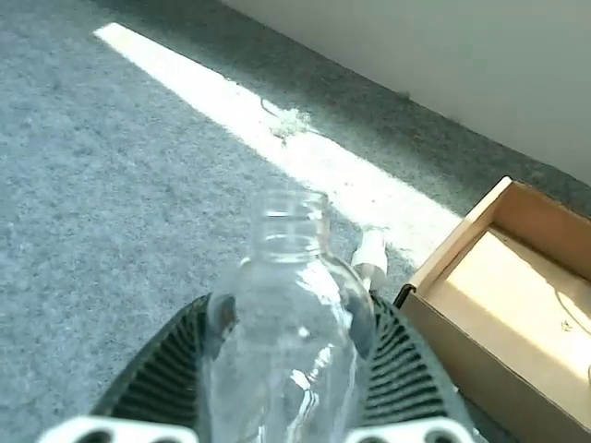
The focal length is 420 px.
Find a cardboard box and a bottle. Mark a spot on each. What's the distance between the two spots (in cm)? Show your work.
Cardboard box: pixel (497, 302), depth ≈ 26.7 cm
Bottle: pixel (290, 323), depth ≈ 10.5 cm
Gap in the image plane ≈ 12.9 cm
Depth gap = 26.7 − 10.5 = 16.2 cm
Distance = √(gap in the image plane² + depth gap²) = √(12.9² + 16.2²) = 20.7 cm
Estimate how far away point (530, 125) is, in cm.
39.8
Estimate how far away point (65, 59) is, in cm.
40.0
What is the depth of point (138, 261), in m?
0.244
